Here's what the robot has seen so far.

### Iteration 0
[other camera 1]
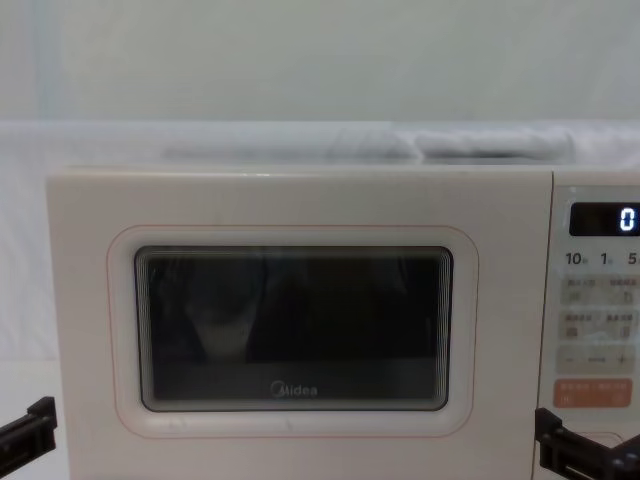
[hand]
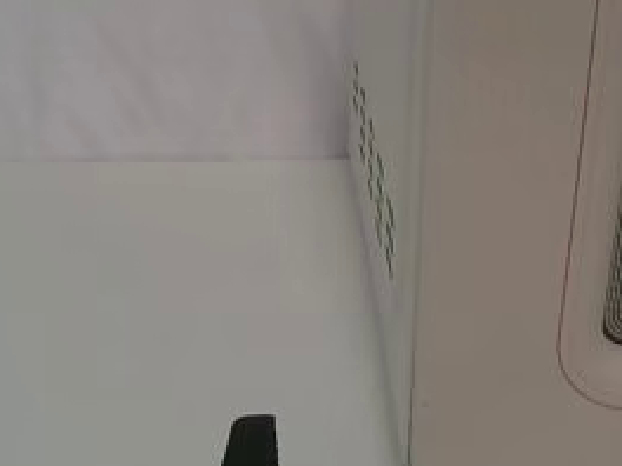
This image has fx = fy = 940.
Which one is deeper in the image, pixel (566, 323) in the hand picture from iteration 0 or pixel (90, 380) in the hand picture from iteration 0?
Pixel (90, 380) in the hand picture from iteration 0.

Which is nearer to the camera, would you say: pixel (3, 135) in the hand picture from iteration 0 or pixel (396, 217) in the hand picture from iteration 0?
Pixel (396, 217) in the hand picture from iteration 0.


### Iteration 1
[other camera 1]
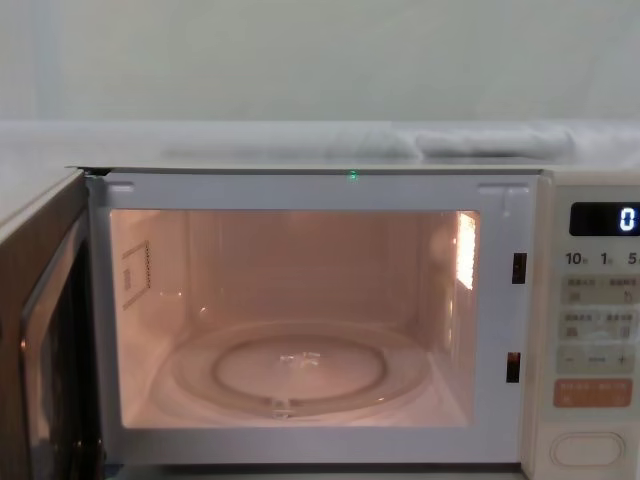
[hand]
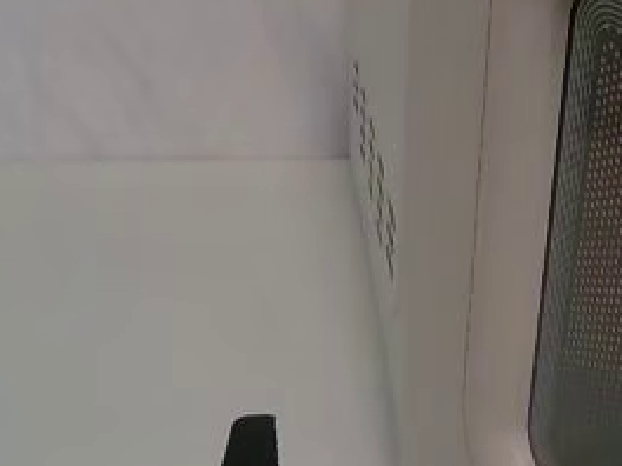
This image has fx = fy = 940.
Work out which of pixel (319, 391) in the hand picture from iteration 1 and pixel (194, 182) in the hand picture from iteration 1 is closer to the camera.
Pixel (319, 391) in the hand picture from iteration 1.

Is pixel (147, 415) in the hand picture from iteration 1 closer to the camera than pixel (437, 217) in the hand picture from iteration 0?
No.

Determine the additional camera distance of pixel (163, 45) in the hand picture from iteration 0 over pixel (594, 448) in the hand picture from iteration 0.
Approx. 256mm.

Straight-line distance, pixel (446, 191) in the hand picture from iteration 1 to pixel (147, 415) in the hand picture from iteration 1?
Approx. 184mm.

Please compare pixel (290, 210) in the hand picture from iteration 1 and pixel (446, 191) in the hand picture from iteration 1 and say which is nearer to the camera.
Pixel (446, 191) in the hand picture from iteration 1.

